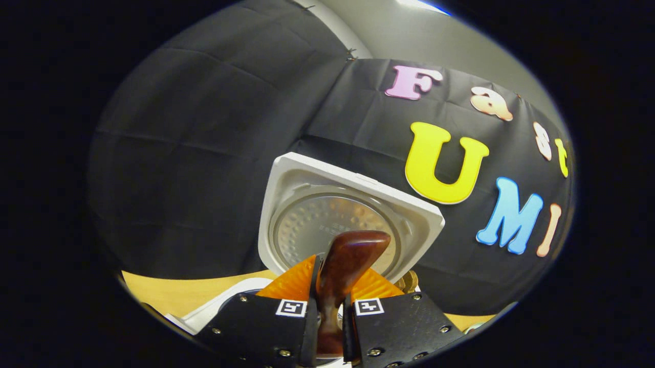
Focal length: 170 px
Question: Tell me the distance from the camera to the dark wooden spoon near [350, 255].
Answer: ~70mm.

Question: How far into the scene is the surface at [462, 190], counting from the camera?
Answer: ~459mm.

Question: Which would the camera see as farther away: the surface at [454, 231] or the surface at [241, 238]?
Answer: The surface at [241, 238].

Question: From the camera's point of view, is the surface at [421, 239] or the surface at [300, 102] farther away?
Answer: The surface at [300, 102].

Question: Say the depth of the surface at [386, 123].
Answer: ~653mm.

Question: camera to the surface at [337, 105] distance pls
Answer: ~797mm.

Question: From the surface at [421, 239], how far is the dark wooden spoon near [350, 255]?
Answer: ~146mm.

Question: Please give distance of the surface at [337, 105] from the surface at [386, 123].
Answer: ~310mm.

